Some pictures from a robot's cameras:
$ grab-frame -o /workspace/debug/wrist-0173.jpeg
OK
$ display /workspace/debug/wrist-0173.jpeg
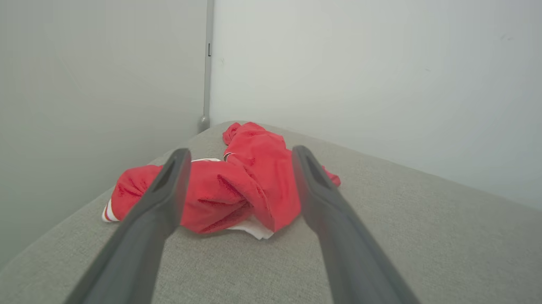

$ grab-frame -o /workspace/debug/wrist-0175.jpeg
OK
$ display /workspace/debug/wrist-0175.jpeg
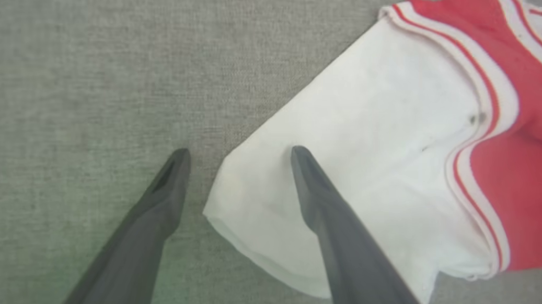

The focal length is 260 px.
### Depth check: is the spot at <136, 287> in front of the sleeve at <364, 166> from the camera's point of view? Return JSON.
{"estimate": true}

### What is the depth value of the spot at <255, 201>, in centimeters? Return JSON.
{"estimate_cm": 10.9}

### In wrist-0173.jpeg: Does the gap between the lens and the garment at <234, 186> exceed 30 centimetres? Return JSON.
{"estimate": false}

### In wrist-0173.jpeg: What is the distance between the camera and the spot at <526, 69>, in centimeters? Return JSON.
{"estimate_cm": 49.6}

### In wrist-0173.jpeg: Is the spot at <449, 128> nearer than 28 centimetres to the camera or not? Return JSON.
{"estimate": false}

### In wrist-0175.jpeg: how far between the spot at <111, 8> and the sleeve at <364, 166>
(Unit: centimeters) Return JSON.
{"estimate_cm": 12.7}

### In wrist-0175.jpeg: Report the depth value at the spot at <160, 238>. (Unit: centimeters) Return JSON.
{"estimate_cm": 7.3}

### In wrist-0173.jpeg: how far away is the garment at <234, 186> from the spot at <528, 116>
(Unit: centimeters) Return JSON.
{"estimate_cm": 63.5}

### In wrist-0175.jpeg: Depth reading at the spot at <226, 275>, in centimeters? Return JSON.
{"estimate_cm": 10.6}

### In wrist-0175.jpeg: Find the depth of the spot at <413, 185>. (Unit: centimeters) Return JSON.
{"estimate_cm": 12.3}

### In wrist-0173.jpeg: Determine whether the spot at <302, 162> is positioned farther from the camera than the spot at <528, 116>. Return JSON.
{"estimate": false}

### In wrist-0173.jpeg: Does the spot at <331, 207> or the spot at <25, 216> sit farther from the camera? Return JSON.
{"estimate": "spot at <25, 216>"}

